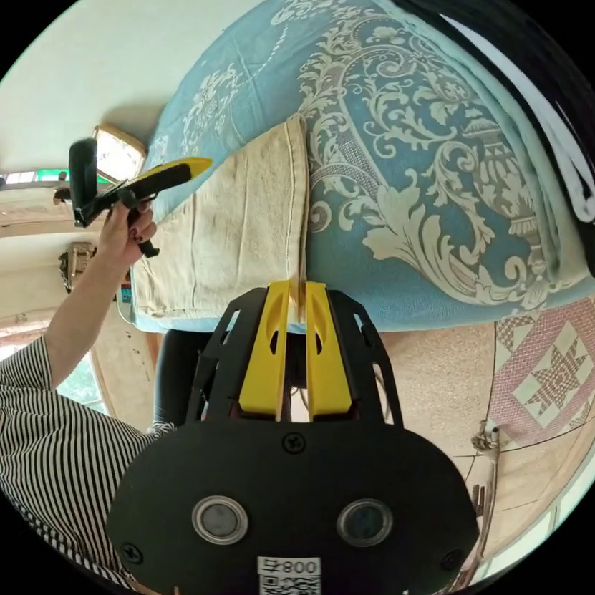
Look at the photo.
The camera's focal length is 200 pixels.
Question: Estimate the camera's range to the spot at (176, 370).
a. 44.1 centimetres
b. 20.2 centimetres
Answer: a

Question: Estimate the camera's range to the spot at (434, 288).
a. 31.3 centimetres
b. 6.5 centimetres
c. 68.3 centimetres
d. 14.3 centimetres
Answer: d

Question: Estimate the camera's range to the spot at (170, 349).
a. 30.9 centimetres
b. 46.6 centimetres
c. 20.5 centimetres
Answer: b

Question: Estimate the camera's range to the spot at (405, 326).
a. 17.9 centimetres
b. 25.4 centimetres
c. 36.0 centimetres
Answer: a

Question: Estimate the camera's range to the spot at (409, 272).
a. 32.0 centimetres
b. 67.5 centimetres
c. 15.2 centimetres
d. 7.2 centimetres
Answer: c

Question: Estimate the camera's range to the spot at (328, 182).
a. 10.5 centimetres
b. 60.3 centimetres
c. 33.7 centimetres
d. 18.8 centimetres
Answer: d

